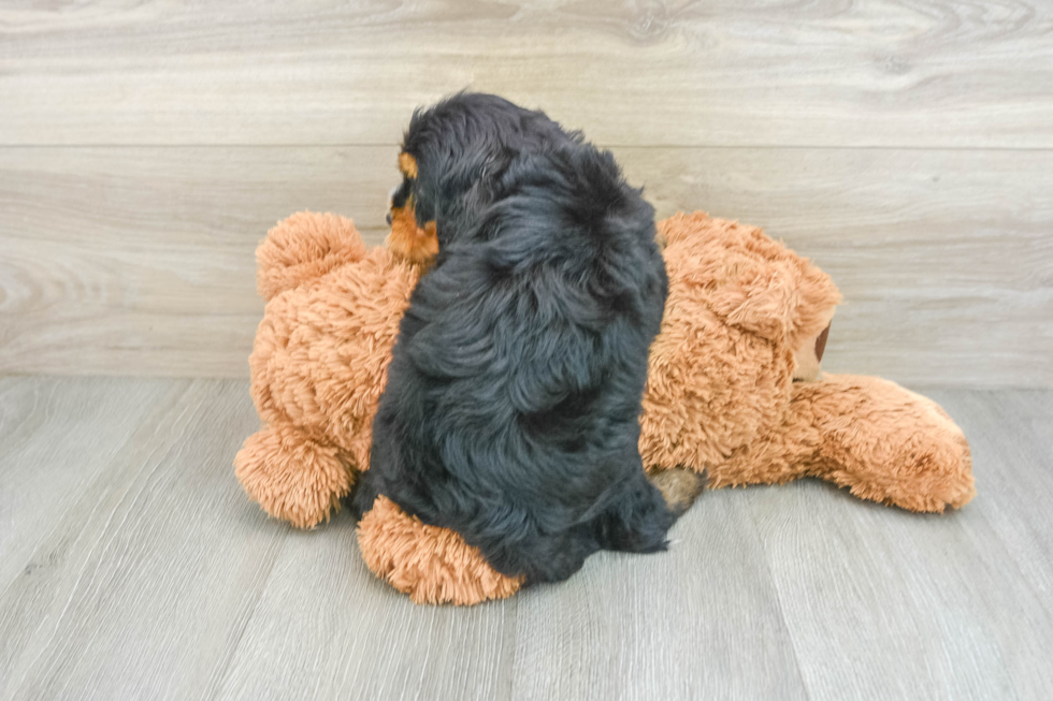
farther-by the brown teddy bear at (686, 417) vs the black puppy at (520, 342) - 9.6 centimeters.
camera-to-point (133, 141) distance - 69.9 centimeters.
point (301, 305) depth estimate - 57.3 centimeters.
